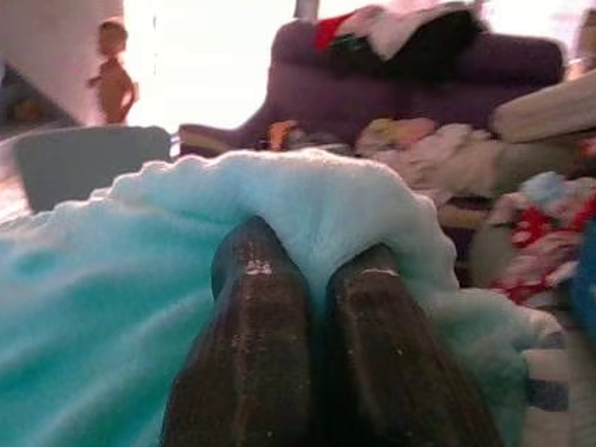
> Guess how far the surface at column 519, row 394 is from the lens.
Approximately 97mm.
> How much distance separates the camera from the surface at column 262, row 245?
Roughly 84mm.
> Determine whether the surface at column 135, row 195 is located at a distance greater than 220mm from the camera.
Nope
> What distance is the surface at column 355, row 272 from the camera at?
Approximately 79mm.
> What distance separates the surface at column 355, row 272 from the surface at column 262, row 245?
I'd say 14mm.
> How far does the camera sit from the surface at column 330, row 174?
Roughly 94mm.
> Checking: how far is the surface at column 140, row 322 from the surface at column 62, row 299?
16mm
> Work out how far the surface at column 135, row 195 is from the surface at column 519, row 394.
~85mm
